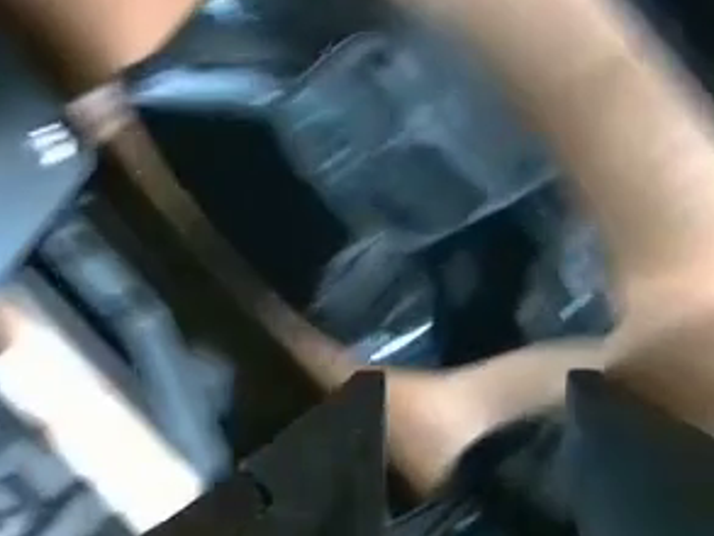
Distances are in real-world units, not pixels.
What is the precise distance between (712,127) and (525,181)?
36 mm

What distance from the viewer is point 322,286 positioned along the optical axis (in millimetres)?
171

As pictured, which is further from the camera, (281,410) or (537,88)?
(281,410)

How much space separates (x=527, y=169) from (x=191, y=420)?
0.127m

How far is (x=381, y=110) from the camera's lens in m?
0.139

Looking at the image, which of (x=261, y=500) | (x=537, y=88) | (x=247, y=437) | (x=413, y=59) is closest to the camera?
(x=261, y=500)

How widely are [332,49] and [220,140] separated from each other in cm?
3.3

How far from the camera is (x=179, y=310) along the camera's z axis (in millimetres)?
218

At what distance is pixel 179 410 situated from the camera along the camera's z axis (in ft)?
0.724

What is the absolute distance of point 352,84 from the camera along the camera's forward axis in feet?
0.453

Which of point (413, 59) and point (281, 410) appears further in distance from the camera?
point (281, 410)

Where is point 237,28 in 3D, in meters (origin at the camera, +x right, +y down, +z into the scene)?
(-0.021, -0.042, 0.140)

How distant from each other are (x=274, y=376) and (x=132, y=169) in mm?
69

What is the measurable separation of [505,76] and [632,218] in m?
0.038

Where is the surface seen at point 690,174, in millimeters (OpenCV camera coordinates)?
(63, -18, 146)

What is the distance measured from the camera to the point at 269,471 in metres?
0.075

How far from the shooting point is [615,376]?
18.3 centimetres

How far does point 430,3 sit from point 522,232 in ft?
0.159

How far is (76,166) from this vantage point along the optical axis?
198 mm

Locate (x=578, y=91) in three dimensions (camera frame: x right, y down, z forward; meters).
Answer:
(0.042, -0.033, 0.148)

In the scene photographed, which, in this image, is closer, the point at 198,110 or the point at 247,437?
the point at 198,110

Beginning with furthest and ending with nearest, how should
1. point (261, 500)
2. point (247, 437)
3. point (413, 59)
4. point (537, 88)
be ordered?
1. point (247, 437)
2. point (537, 88)
3. point (413, 59)
4. point (261, 500)

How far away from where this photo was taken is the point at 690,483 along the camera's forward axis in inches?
2.80
